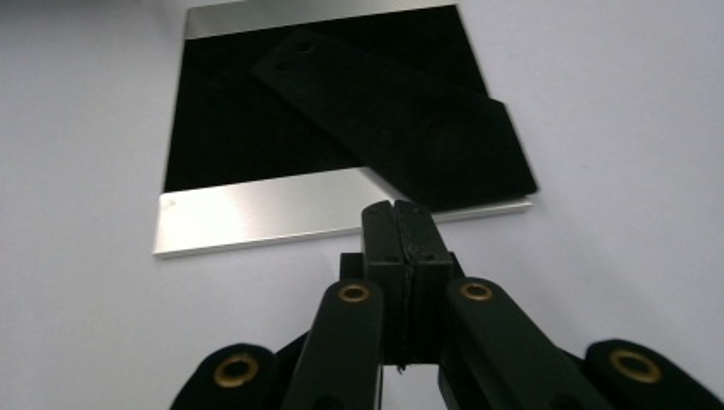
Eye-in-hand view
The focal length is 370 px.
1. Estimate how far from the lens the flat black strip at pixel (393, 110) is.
17.9 cm
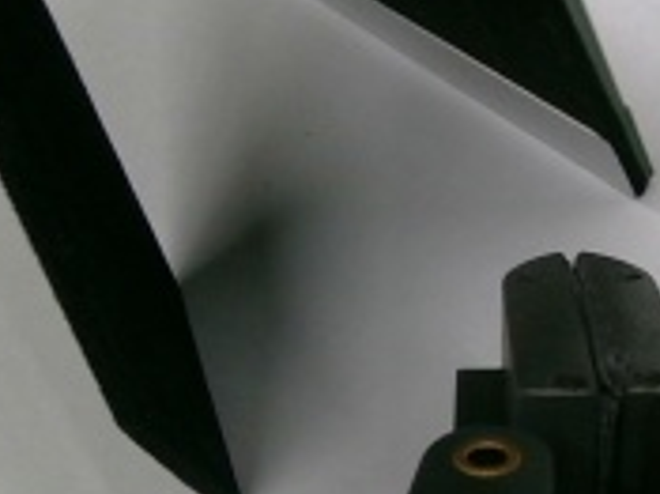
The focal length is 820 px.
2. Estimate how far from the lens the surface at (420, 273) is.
14.9 cm
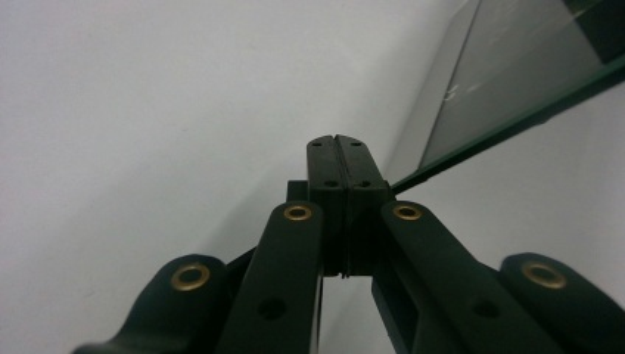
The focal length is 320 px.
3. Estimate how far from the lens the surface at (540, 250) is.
14.6 cm
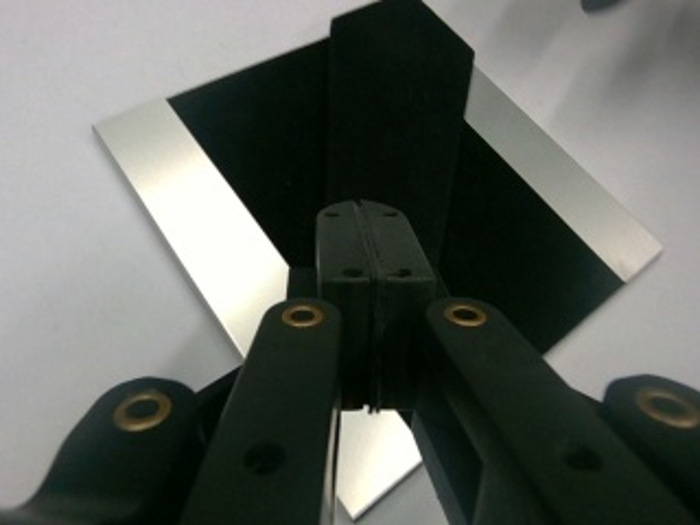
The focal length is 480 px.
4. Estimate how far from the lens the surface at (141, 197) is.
16.4 cm
